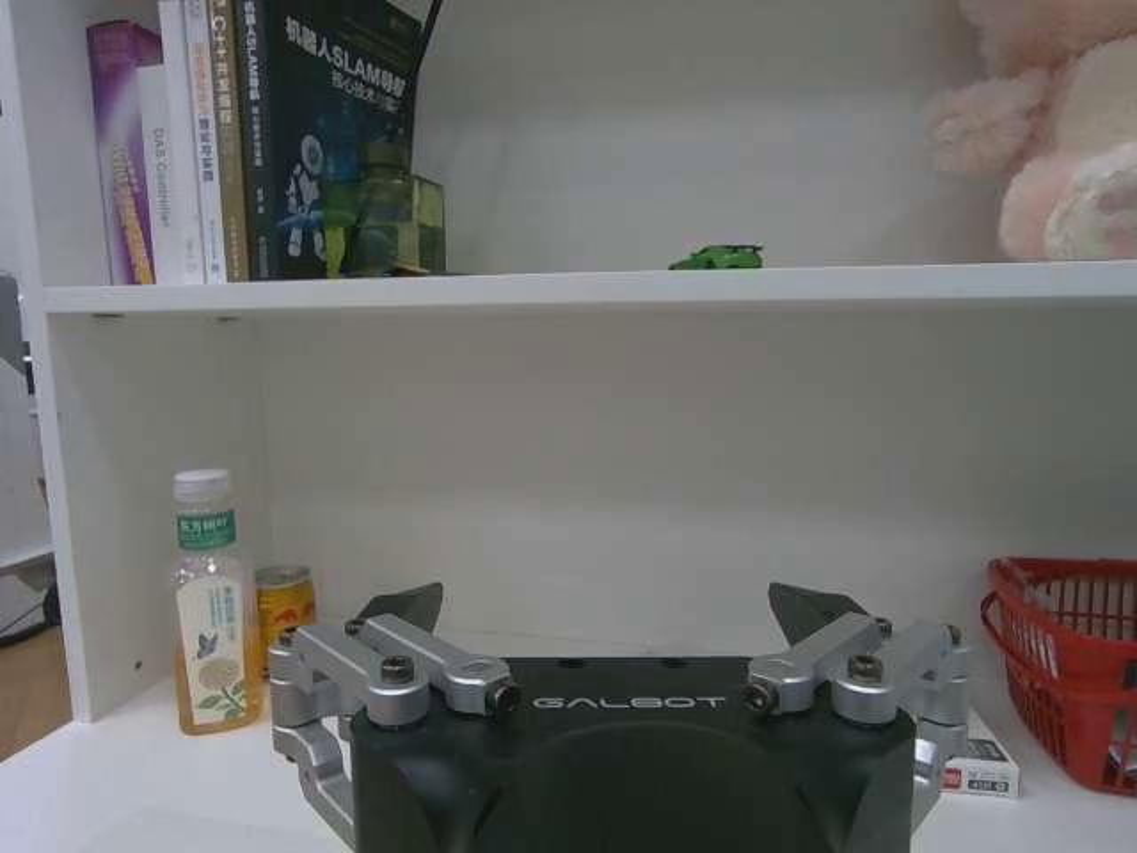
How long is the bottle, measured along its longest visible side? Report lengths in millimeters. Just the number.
206
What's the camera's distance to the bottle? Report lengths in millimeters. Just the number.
530
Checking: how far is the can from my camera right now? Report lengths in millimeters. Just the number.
616
